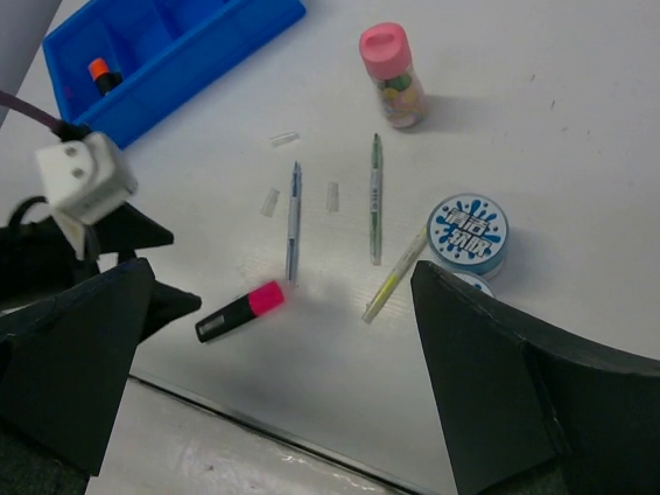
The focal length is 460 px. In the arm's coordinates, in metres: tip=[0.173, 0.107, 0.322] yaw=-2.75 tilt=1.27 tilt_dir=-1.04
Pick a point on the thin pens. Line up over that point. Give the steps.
Thin pens: pixel (377, 197)
Spot straight below the gripper: (424, 346)
Gap right in the image ≈ -0.034 m
Gap up in the image ≈ 0.149 m
Image right, in the arm's axes = (cos(yaw), sin(yaw)) = (cos(-2.75), sin(-2.75)) = (-0.924, -0.382)
Image up, in the arm's axes = (-sin(yaw), cos(yaw)) = (0.382, -0.924)
Move = gap right × image right + gap up × image up = -0.034 × (-0.924, -0.382) + 0.149 × (0.382, -0.924) = (0.088, -0.125) m
New position = tip + move = (0.173, 0.107) + (0.088, -0.125) = (0.261, -0.018) m
Distance to move = √(0.088² + (-0.125)²) = 0.153 m
Lined up before the move (within 0.02 m)? 0.153 ≥ 0.02, so no
